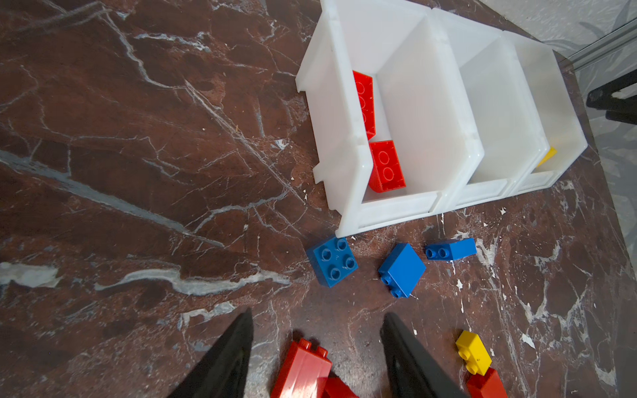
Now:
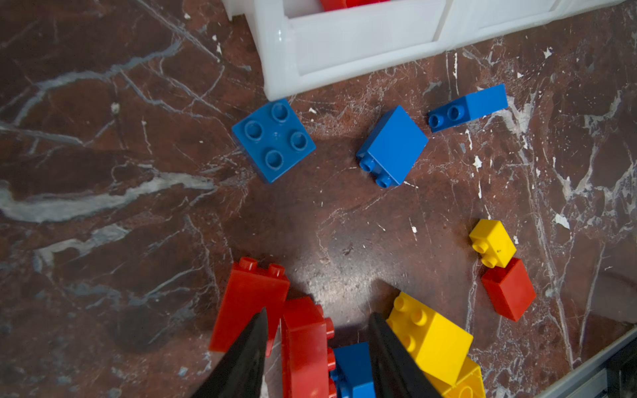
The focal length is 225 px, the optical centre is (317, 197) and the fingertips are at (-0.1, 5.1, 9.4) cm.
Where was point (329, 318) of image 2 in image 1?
[358, 397]
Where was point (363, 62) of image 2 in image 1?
[391, 221]
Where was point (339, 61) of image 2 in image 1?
[379, 221]
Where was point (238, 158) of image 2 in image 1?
[306, 264]
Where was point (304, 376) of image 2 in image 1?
out of view
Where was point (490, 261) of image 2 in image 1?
[472, 368]
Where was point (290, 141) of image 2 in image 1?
[345, 262]
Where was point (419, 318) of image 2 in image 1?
out of view
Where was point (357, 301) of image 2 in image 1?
[372, 388]
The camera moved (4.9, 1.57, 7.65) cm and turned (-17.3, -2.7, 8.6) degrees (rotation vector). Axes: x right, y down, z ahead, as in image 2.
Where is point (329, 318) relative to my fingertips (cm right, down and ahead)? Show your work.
Match in image 1: (358, 397)
Lens distortion: small
Without the rotation = (358, 397) rotated by (17.3, 2.7, -8.6) degrees = (381, 293)
Shift in x = 381 - 329 = 52 px
Pixels from centre = 381 - 317 = 64 px
Depth = (focal length * move right - pixels from centre * move ahead) / shift = (225 * 4.9 - 64 * 7.65) / 52 = (1102.5 - 489.6) / 52 = 612.9 / 52 = 11.8 cm
Right of the camera: about 0.6 cm
Down from the camera: about 6.0 cm
From the fingertips = (right, down, depth) - fingertips = (0.6, 6.0, 11.8) - (-0.1, 5.1, 9.4) = (0.7, 0.9, 2.4) cm
Between the fingers? no
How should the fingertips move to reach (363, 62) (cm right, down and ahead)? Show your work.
Match in image 1: (391, 221)
Lens distortion: small, but non-square pixels can throw off triangulation
Estimated depth: about 11.7 cm
Right of the camera: about 2.4 cm
Down from the camera: about -6.6 cm
From the fingertips = (right, down, depth) - fingertips = (2.4, -6.6, 11.7) - (-0.1, 5.1, 9.4) = (2.5, -11.7, 2.3) cm
Between the fingers? no
